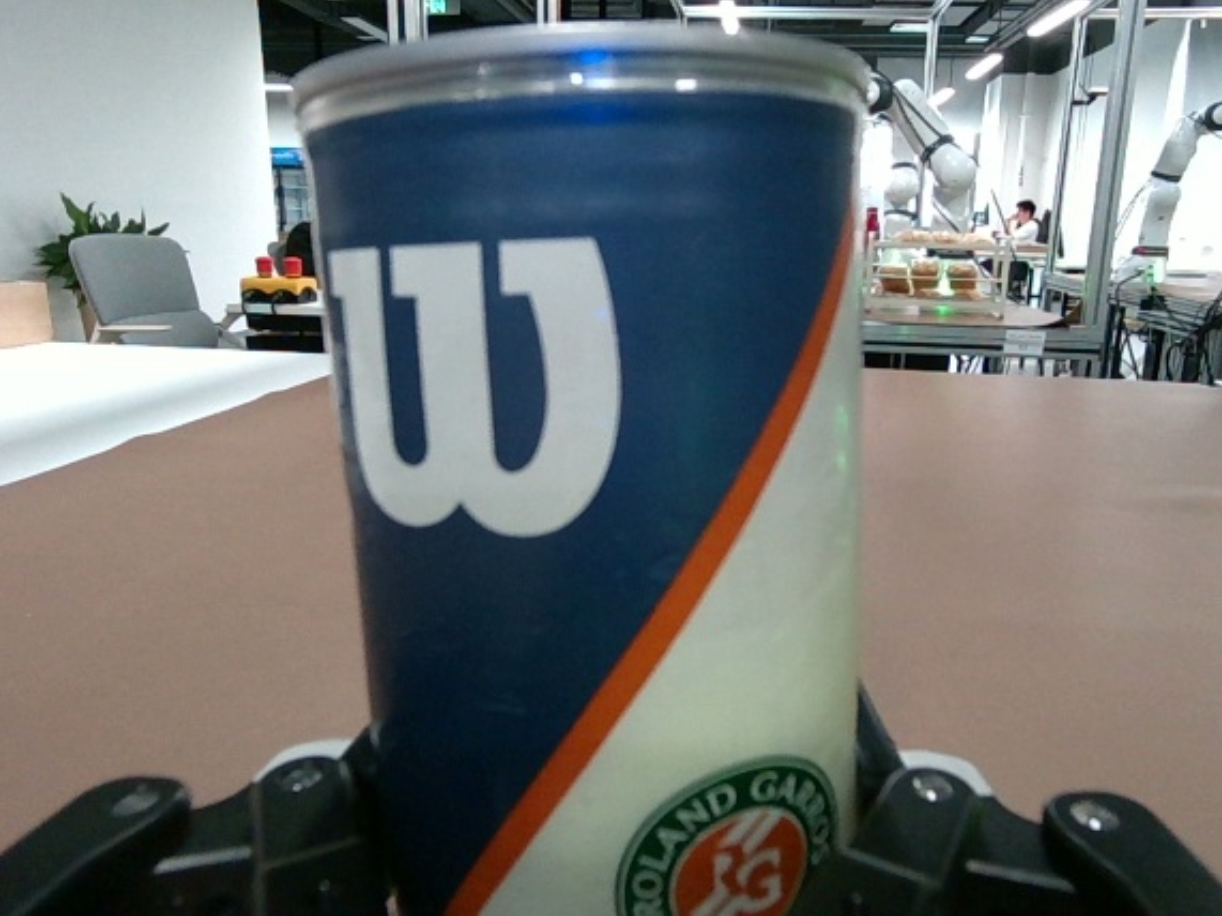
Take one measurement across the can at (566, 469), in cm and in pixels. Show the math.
Actual size: about 6.0 cm
Endpoints: (347, 469), (857, 469)
Apparent size = 857 - 347 = 510 px
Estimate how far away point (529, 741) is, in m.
0.092
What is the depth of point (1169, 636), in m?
0.413
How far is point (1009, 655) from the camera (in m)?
0.392
